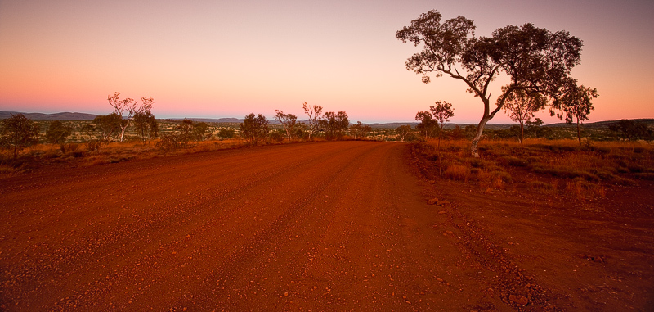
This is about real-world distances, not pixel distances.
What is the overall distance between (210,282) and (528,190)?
30.4 feet

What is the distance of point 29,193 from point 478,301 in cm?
1001

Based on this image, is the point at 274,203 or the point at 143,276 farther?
the point at 274,203

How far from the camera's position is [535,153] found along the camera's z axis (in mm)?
16562

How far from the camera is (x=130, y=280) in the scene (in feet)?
10.9

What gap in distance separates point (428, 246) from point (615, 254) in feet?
9.22

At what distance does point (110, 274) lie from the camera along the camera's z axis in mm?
3420

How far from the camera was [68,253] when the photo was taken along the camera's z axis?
3908 millimetres

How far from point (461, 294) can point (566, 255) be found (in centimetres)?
231

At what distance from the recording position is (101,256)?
385cm

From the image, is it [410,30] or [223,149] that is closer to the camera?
[410,30]

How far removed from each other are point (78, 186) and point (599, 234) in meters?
12.4

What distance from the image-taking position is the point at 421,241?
467cm

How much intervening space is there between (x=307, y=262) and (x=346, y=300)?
3.14ft

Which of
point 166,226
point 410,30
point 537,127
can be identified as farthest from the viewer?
point 537,127

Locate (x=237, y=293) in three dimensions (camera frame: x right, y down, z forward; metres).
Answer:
(-1.06, 1.63, 3.12)

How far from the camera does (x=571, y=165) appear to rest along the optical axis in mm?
11547

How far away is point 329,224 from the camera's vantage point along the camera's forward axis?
530cm

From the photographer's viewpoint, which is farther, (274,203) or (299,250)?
(274,203)

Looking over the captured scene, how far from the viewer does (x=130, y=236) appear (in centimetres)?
452

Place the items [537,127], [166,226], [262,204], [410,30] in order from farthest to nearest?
[537,127], [410,30], [262,204], [166,226]

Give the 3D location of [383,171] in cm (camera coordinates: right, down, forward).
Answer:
(252, 69, 1171)

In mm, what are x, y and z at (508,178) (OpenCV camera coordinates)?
(6585, 829, 9555)
